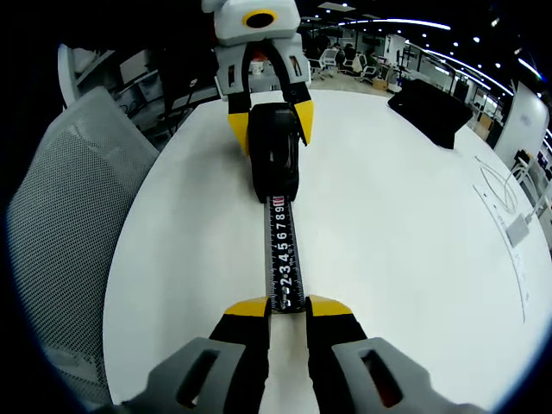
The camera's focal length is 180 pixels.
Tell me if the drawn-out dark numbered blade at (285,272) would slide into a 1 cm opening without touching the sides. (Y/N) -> N
